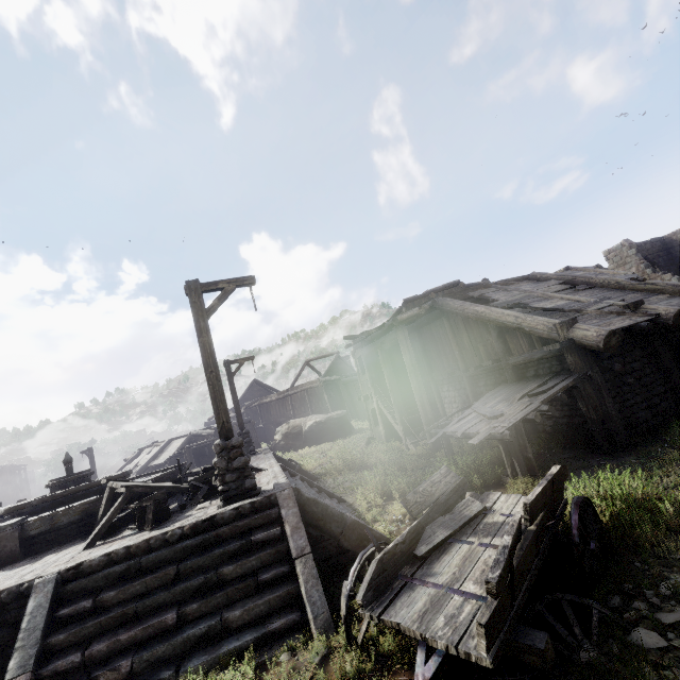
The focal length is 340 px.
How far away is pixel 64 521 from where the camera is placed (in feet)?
25.6

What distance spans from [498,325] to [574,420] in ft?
11.2

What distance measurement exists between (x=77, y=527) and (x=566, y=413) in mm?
12710

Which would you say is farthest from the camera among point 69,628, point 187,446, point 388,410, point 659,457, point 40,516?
point 187,446

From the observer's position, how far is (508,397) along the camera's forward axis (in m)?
9.52

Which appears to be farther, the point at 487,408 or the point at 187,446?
the point at 187,446

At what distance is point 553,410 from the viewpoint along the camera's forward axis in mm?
7652

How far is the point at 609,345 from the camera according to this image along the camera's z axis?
800 centimetres

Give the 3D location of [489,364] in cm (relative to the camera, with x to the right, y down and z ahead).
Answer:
(504, 84, 1147)

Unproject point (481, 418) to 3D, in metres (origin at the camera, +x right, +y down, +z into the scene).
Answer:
(3.77, 2.08, 9.04)

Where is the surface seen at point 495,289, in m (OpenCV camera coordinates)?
(6.40, -2.08, 13.98)

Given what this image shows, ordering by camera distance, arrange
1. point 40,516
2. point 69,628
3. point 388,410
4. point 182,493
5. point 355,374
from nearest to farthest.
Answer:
point 69,628, point 40,516, point 182,493, point 388,410, point 355,374

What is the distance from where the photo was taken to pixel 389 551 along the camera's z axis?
433 cm

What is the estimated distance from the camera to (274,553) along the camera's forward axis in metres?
5.43

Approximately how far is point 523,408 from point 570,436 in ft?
7.21

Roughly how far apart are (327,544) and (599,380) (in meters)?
7.47

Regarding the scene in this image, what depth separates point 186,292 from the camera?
753 centimetres

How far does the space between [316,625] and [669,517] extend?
4.91m

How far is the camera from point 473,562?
160 inches

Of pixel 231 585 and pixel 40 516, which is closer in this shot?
pixel 231 585

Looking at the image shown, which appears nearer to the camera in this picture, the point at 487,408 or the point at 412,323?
the point at 487,408

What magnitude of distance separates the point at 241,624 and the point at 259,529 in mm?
1337

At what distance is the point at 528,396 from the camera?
28.0ft
